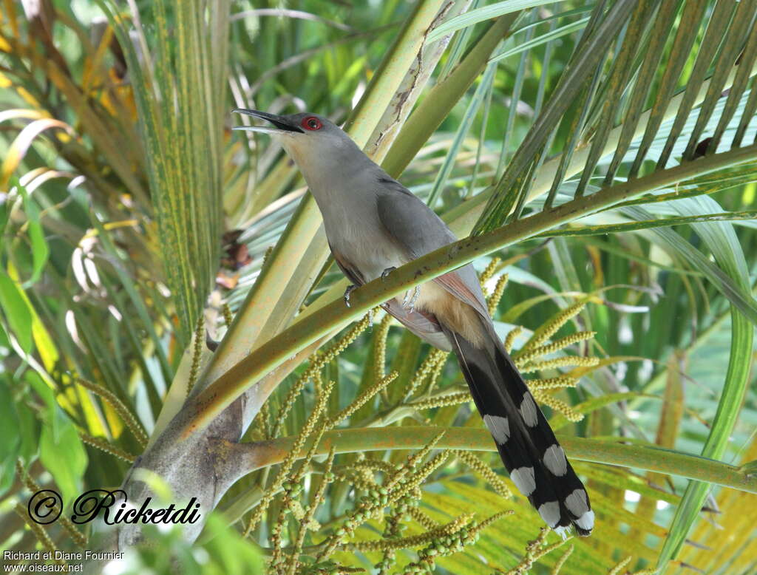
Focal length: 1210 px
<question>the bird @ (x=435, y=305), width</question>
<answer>I'd say 65 millimetres.</answer>
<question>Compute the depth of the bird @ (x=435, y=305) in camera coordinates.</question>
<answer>I'd estimate 917 millimetres.</answer>
